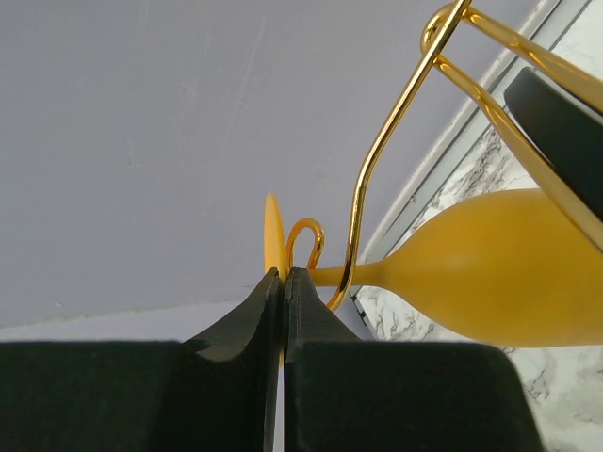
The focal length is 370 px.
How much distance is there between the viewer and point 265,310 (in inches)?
3.85

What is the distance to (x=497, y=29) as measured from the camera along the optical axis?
0.320 feet

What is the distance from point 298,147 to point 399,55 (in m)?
0.122

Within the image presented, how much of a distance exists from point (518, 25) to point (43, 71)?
0.393 m

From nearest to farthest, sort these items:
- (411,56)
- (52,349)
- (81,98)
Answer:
(52,349) → (81,98) → (411,56)

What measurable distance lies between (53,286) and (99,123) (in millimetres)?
190

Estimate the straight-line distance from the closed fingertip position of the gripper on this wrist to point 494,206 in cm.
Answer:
9.4

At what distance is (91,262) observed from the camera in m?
0.363

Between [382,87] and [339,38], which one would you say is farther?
[382,87]

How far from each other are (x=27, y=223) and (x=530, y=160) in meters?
0.365

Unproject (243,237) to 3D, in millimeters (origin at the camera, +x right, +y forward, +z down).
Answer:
(-71, 428, 8)

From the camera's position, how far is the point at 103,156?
0.963 ft

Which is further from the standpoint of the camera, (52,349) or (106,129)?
(106,129)

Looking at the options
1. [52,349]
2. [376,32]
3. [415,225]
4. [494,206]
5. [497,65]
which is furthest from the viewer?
[415,225]

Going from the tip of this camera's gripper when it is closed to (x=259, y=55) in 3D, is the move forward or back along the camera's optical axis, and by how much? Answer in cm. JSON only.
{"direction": "forward", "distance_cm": 13.2}

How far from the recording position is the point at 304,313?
96 millimetres

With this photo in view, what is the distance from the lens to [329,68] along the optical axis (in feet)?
1.018

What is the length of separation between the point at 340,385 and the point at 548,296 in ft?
0.484

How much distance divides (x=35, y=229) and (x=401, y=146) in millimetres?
365

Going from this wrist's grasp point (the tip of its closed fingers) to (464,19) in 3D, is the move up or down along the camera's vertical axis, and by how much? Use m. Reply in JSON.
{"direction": "up", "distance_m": 0.080}

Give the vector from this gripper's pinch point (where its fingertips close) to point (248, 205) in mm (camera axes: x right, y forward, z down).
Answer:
(-53, 244, -45)

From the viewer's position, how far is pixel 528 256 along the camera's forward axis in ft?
0.475

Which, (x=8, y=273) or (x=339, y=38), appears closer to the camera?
(x=339, y=38)

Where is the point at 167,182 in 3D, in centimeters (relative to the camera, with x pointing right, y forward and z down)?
(-12.5, 33.3, -4.4)

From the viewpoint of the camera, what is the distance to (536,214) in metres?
0.151

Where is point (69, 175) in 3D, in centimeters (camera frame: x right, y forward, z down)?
(-18.9, 29.3, -4.4)

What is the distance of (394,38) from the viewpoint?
31.0 centimetres
